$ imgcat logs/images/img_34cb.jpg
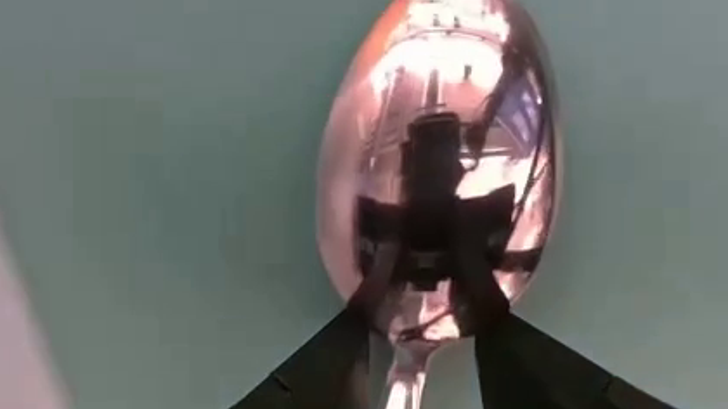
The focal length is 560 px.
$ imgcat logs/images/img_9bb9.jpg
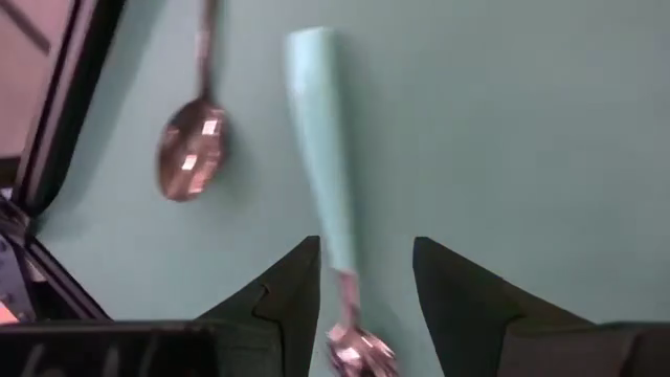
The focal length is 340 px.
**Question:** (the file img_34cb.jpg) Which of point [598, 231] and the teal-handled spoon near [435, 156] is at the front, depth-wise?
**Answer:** the teal-handled spoon near [435, 156]

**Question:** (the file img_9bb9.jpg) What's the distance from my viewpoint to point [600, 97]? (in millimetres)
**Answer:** 135 millimeters

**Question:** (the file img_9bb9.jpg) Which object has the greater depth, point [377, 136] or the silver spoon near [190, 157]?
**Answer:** the silver spoon near [190, 157]

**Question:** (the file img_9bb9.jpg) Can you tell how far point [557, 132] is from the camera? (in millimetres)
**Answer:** 145 millimeters

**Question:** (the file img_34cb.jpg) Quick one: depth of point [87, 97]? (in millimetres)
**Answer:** 112 millimeters

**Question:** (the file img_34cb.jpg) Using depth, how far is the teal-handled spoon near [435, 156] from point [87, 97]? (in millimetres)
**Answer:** 71 millimeters

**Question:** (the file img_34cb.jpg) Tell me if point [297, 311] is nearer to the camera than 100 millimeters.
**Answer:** no

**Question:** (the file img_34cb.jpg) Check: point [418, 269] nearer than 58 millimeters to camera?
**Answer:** no

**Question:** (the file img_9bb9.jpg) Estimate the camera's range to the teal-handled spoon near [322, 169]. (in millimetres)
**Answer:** 176 millimeters

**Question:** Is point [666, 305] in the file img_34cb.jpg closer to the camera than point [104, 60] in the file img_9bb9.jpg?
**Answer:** yes

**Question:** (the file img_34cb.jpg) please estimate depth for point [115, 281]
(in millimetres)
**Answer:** 125 millimeters

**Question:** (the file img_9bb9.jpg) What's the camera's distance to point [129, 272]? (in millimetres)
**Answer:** 287 millimeters

